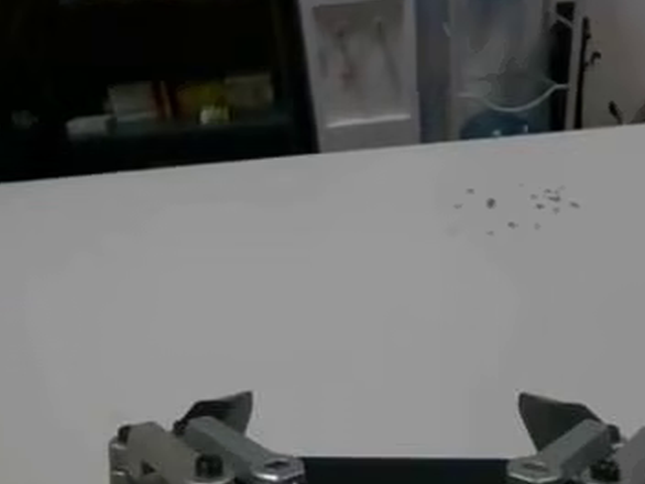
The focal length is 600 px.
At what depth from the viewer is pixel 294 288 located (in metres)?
0.449

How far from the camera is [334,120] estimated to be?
67.41 inches

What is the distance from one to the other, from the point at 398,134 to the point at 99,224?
124.0cm

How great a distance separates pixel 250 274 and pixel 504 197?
9.19 inches

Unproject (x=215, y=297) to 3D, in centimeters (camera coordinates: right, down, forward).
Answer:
(-7.9, 4.2, 45.4)

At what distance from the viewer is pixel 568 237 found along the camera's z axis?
45.9 centimetres

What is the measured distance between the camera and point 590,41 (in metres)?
1.915

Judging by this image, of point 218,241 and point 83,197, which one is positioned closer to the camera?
point 218,241

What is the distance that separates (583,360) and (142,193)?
464mm

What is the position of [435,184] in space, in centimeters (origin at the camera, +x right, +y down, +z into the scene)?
(10.7, -5.4, 56.5)

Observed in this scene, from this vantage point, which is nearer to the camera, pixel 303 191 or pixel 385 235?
pixel 385 235

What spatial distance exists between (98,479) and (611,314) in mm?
320

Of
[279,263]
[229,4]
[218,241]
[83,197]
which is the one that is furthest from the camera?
[229,4]

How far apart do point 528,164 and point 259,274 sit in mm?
290

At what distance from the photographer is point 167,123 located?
74.79 inches

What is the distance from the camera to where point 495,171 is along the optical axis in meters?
0.571

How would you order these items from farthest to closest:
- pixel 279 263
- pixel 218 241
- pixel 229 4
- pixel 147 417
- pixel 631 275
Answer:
pixel 229 4 > pixel 218 241 > pixel 279 263 > pixel 631 275 > pixel 147 417

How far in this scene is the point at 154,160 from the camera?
2088mm

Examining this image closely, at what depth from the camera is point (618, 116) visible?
1.828 meters

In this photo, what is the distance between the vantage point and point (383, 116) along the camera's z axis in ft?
5.600

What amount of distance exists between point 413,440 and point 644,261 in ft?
0.756

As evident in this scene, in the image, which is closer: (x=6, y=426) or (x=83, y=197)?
(x=6, y=426)

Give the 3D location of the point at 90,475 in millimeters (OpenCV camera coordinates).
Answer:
(-124, 125, 324)
